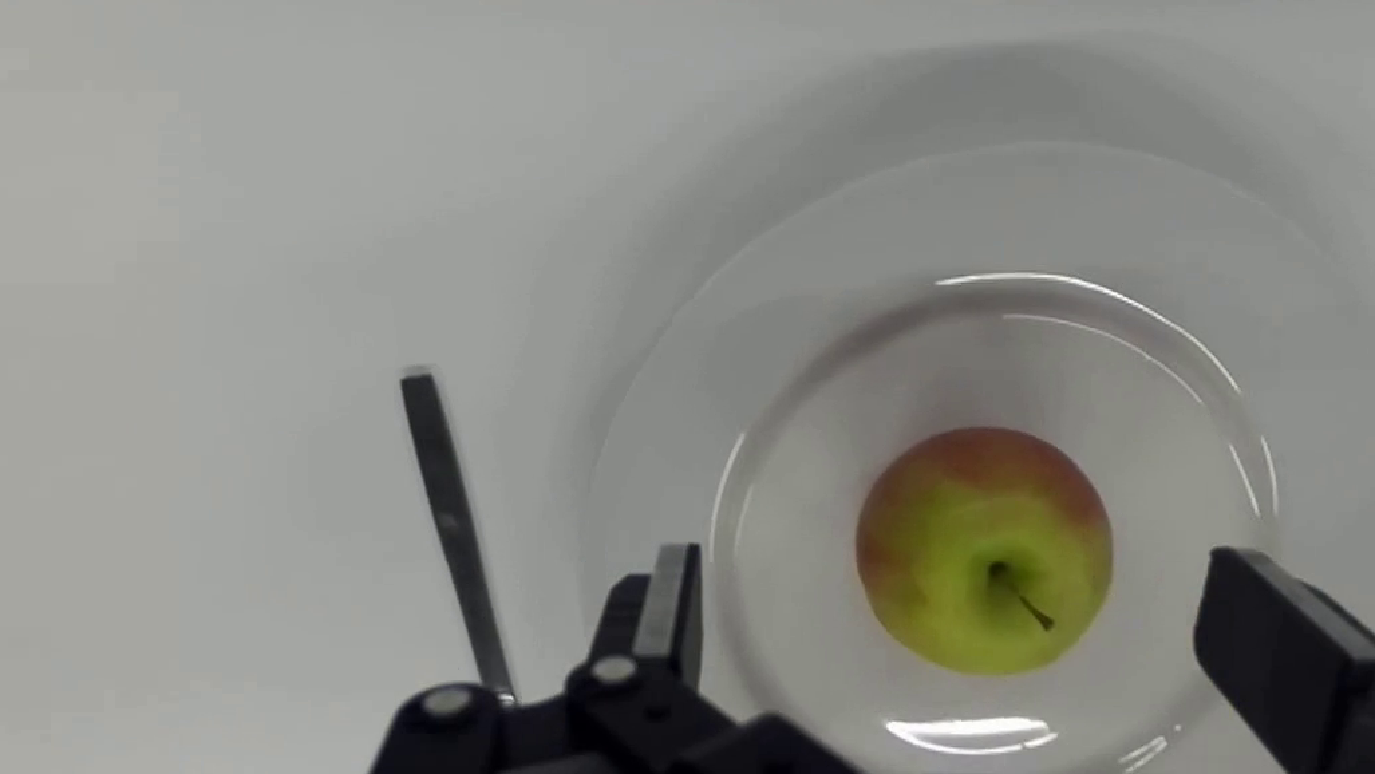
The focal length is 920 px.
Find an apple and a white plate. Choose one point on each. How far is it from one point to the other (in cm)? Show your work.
Apple: pixel (984, 528), depth: about 22.5 cm
White plate: pixel (1252, 376), depth: about 27.4 cm
Gap across the image: about 10.1 cm
Depth gap = 27.4 - 22.5 = 4.9 cm
Total distance = sqrt(gap across the image^2 + depth gap^2) = sqrt(10.1^2 + 4.9^2) = 11.2 cm
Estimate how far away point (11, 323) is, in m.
0.284
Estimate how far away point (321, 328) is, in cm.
28.3
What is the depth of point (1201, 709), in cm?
30.4
